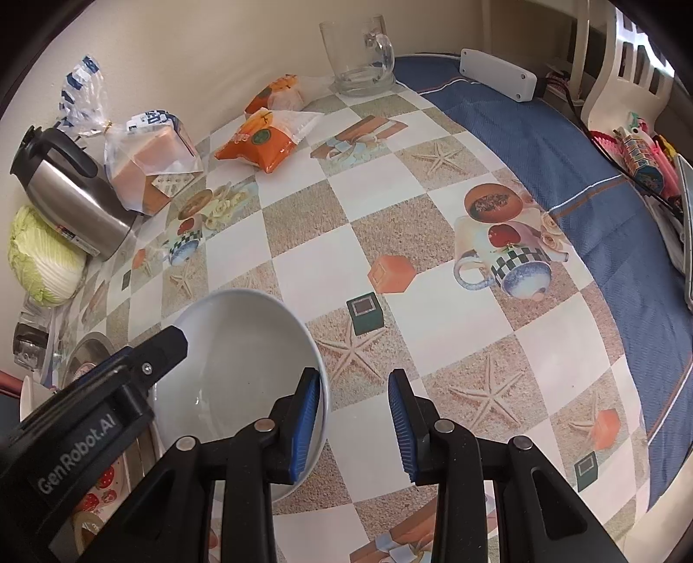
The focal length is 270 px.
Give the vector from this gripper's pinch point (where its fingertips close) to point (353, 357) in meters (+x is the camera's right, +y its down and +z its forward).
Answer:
(0.000, -0.005, 0.030)

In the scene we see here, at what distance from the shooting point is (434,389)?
14.2 centimetres

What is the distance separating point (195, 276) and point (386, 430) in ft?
0.67

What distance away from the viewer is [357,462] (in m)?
0.14

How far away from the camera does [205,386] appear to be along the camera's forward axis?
0.14 m

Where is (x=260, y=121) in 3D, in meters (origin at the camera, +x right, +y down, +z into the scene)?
(-0.094, -0.189, 0.215)

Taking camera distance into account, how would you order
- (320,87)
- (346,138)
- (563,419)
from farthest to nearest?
(320,87)
(346,138)
(563,419)

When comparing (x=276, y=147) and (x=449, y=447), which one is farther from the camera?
(x=276, y=147)

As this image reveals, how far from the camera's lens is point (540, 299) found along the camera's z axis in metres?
0.14

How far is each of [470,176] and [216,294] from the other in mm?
205

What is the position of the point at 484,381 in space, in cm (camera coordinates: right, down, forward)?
(7.7, 4.4, 13.6)

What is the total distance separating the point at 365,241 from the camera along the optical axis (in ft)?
0.60

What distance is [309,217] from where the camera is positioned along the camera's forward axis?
203mm

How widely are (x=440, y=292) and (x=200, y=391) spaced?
164 millimetres

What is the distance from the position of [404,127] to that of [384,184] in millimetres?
89

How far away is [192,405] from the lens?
0.14 m

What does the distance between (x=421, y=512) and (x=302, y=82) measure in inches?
17.70

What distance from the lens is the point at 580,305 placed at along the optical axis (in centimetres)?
13.3

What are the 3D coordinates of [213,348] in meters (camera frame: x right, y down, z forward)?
(-0.084, 0.026, 0.145)

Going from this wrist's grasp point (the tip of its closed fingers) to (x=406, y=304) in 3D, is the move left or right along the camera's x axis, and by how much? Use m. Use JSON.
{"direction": "right", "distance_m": 0.033}

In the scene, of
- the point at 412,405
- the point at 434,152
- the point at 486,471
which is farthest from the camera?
the point at 434,152

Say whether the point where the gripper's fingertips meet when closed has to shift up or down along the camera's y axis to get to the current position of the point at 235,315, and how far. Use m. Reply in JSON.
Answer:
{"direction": "up", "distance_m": 0.031}

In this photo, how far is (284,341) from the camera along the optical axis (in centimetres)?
13.2

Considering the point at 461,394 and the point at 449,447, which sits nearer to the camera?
the point at 449,447

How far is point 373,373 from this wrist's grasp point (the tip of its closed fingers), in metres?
0.03

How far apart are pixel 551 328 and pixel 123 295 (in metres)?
0.42

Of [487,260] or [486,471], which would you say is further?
[487,260]
